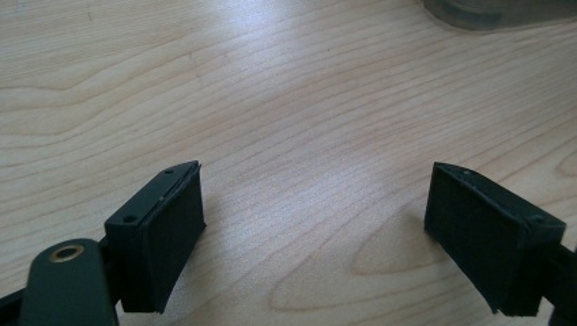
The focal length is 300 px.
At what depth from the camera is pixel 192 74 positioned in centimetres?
13.5

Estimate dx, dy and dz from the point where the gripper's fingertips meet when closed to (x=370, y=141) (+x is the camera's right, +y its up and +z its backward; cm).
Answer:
(2.3, 1.5, -0.5)

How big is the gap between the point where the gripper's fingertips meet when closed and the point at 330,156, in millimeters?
11

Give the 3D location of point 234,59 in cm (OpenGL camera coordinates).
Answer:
(-2.5, 4.9, -14.0)

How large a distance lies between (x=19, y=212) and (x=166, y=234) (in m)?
0.076

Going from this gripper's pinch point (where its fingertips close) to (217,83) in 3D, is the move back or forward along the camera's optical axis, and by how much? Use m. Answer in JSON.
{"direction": "forward", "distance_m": 0.020}

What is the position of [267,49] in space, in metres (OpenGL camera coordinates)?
(-0.010, 0.055, -0.143)

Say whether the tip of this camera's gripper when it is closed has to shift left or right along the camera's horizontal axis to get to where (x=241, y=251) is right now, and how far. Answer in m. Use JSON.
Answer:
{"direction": "left", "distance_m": 0.026}

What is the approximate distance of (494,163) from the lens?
0.112m

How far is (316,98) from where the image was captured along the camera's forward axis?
12.8 cm

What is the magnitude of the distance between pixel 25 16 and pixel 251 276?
18.2cm

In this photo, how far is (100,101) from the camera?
12.8 cm

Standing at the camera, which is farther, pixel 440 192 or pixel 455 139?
pixel 455 139

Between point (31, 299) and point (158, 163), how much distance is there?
0.069 metres

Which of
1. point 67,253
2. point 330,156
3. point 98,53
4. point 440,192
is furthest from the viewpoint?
point 98,53

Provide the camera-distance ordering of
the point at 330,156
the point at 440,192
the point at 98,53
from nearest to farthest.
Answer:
the point at 440,192 < the point at 330,156 < the point at 98,53

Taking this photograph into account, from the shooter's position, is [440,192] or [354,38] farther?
[354,38]

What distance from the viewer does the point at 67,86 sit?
13.3 cm

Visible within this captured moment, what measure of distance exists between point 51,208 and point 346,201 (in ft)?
0.346

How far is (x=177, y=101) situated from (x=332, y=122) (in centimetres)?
6.7

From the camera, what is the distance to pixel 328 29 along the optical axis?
0.150 meters

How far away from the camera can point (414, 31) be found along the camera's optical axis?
14.9cm

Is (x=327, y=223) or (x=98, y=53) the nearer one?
(x=327, y=223)

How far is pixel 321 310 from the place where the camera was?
0.088 meters

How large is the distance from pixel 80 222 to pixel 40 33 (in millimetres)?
114

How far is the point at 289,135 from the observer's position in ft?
0.390

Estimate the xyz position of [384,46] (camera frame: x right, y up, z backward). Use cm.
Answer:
(4.8, 5.7, -14.3)
